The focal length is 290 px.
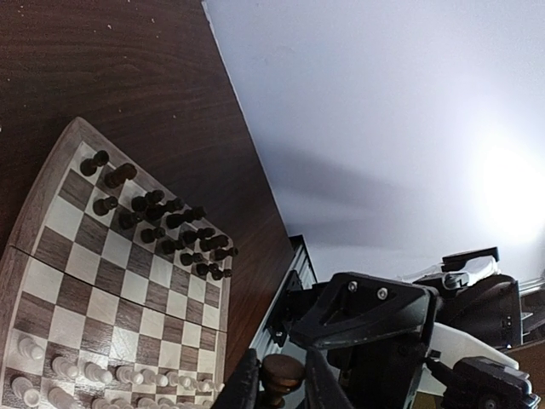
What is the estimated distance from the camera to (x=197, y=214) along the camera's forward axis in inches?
11.92

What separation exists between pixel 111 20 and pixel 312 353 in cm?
45.6

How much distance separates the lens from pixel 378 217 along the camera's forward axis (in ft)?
2.285

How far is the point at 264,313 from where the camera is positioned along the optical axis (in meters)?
0.522

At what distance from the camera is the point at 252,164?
617 millimetres

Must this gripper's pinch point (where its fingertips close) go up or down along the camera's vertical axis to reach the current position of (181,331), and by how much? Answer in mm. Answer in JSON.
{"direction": "down", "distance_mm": 81}

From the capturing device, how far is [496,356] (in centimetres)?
11.9

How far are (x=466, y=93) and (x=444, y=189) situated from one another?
23.8 centimetres

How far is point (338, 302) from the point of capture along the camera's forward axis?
159 mm

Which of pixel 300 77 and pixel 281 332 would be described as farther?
pixel 300 77

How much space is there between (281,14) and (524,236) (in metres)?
0.859

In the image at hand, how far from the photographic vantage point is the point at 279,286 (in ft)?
1.996

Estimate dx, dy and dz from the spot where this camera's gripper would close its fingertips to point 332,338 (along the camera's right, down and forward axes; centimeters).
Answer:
(2.1, 0.2, 2.2)

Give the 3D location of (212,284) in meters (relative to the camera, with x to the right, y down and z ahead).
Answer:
(-0.091, 0.095, 0.366)

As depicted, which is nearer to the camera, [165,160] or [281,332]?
[165,160]

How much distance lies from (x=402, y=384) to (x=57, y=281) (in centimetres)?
26.2

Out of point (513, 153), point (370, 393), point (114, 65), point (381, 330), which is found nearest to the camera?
point (381, 330)

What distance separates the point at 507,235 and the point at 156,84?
87.1 cm

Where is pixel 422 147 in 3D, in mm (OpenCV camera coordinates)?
(330, -151, 600)

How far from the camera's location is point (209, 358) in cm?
32.0

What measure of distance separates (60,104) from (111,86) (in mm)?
83

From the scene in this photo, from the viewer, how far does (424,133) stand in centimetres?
58.7

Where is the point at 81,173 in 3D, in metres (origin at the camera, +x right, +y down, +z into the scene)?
(-0.185, -0.036, 0.220)

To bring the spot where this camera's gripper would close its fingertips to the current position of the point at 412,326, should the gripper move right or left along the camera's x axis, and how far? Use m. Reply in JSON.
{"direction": "right", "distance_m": 0.071}

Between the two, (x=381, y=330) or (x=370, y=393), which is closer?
(x=381, y=330)

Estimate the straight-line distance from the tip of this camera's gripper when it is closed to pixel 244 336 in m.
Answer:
0.386

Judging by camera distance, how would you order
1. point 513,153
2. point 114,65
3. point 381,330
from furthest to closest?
point 513,153 → point 114,65 → point 381,330
